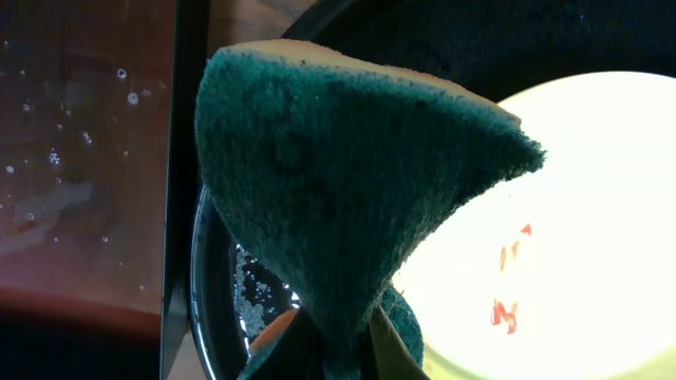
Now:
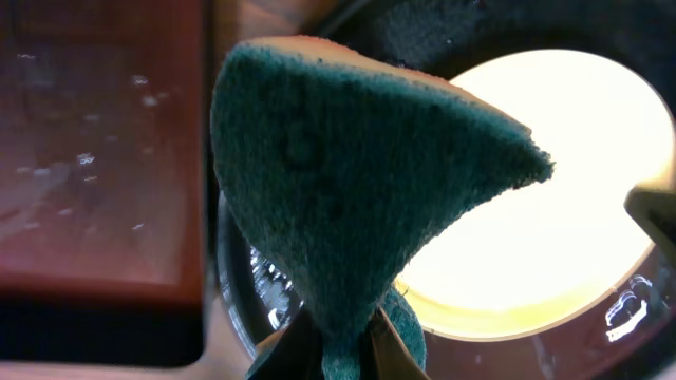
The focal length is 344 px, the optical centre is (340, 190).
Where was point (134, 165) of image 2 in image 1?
[107, 170]
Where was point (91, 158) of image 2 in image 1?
[61, 160]
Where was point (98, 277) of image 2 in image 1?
[56, 296]
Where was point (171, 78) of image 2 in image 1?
[155, 75]
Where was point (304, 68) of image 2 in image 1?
moved
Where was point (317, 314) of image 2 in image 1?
on the gripper
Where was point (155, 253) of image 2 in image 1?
[122, 275]
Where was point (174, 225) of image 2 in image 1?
[145, 243]
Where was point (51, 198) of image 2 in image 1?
[14, 202]
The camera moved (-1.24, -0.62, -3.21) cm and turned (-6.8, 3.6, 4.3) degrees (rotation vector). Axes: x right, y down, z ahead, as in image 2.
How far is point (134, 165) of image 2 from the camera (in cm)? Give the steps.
Match in image 1: (107, 170)
Lens distortion: small
With the camera's turn undone = (107, 170) rotated by (6.8, -3.6, -4.3) degrees = (69, 146)
Shift in x = 69 - 134 = -65 px
Pixels from centre = 69 - 340 = -271 px
Depth = (focal length * move right - pixels from centre * move ahead) / shift = (344 * (-1.24) - (-271) * (-3.21)) / (-65) = (-426.56 - 869.91) / (-65) = -1296.47 / (-65) = 19.9 cm
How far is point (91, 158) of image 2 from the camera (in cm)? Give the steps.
Match in image 1: (61, 160)
Lens distortion: small
With the camera's turn undone = (61, 160) rotated by (6.8, -3.6, -4.3) degrees = (16, 139)
Shift in x = 16 - 91 = -75 px
Pixels from centre = 16 - 340 = -324 px
Depth = (focal length * move right - pixels from centre * move ahead) / shift = (344 * (-1.24) - (-324) * (-3.21)) / (-75) = (-426.56 - 1040.04) / (-75) = -1466.6 / (-75) = 19.6 cm
